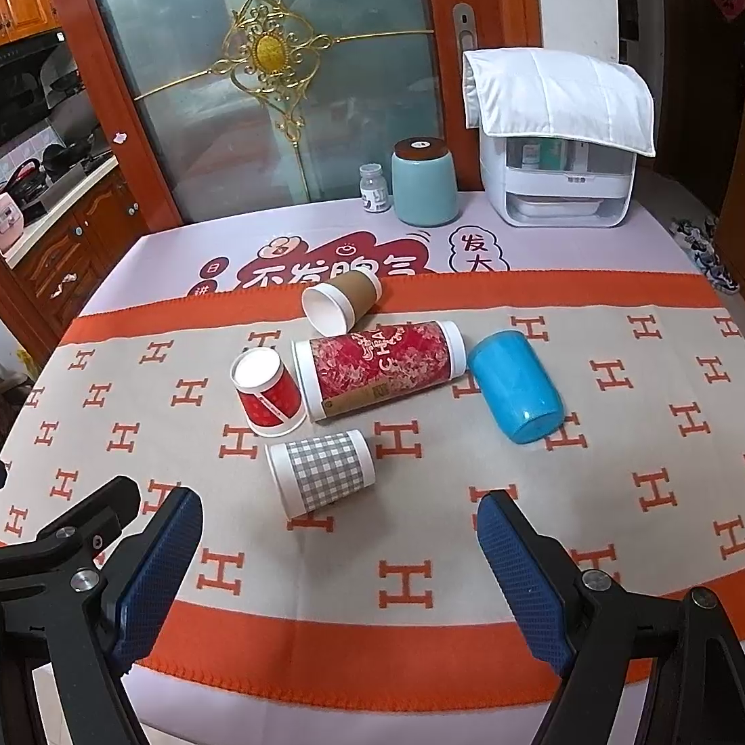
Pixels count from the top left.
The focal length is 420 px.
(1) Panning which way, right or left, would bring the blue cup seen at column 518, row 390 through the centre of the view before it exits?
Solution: right
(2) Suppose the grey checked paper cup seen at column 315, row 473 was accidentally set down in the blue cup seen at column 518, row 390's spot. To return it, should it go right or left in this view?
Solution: left
